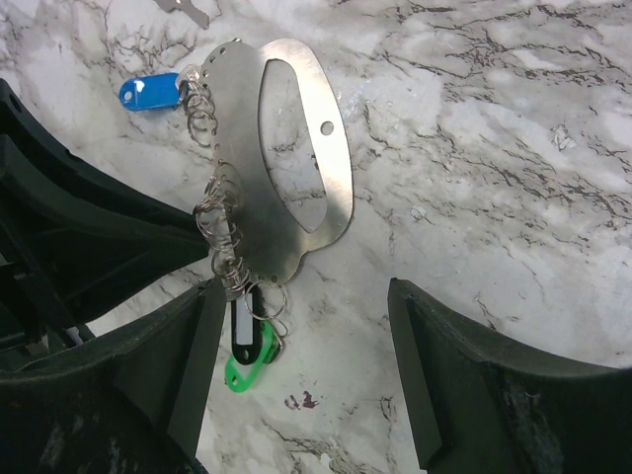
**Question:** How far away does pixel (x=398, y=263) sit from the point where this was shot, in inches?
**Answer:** 7.7

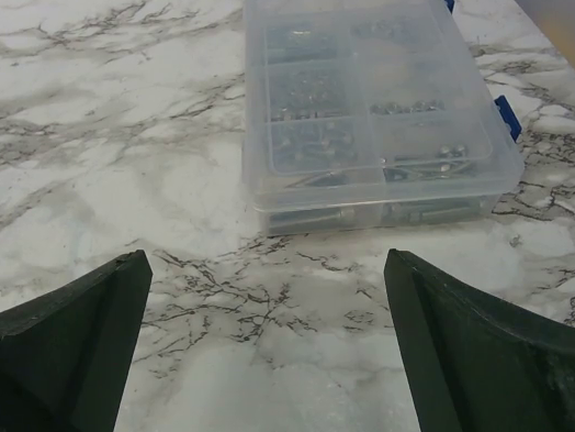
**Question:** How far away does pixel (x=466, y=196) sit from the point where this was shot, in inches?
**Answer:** 8.4

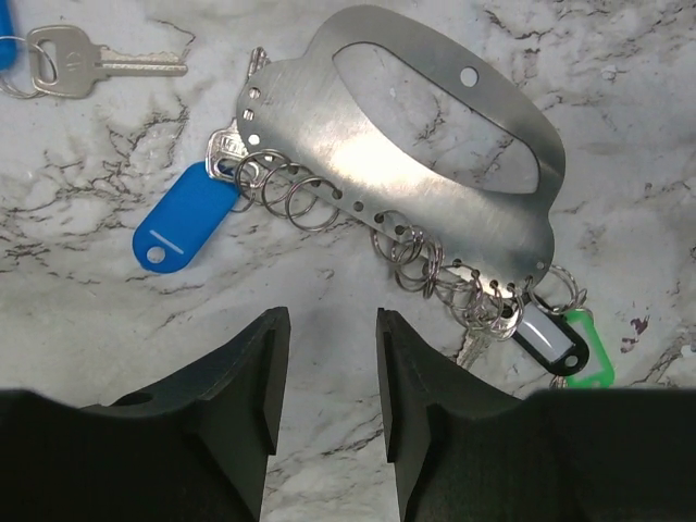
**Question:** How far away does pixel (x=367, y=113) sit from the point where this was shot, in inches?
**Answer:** 6.8

